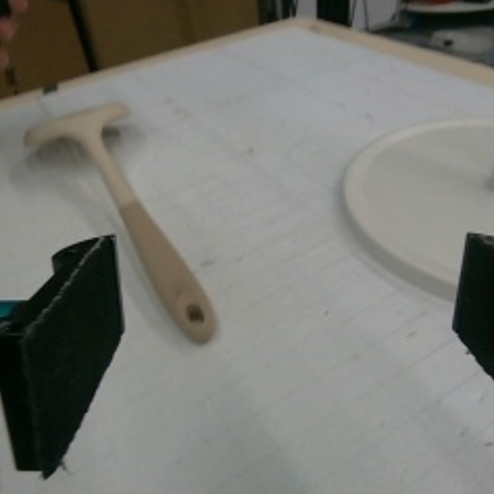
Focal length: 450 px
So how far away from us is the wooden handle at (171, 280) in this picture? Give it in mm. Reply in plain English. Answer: It's roughly 256 millimeters from the lens.
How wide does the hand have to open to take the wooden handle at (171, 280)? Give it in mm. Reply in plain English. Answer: 22 millimeters or so.
